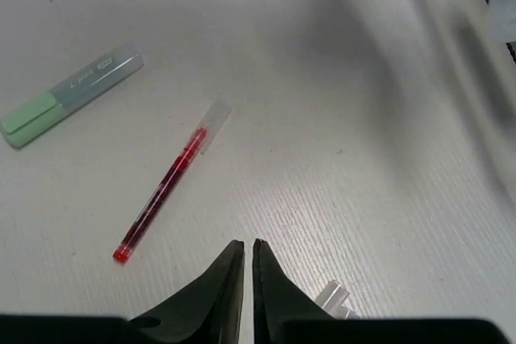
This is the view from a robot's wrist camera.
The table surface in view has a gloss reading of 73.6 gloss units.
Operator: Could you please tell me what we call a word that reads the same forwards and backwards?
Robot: A palindrome
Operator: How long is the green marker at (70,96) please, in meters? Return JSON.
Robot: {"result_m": 0.119}
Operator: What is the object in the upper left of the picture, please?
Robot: A highlighter or marker
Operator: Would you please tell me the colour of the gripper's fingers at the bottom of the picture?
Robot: Black
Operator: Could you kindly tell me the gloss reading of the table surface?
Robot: The table surface has a gloss reading of 73.6 gloss units.
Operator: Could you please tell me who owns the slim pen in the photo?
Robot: I'm afraid the photo can't show who owns the pen.
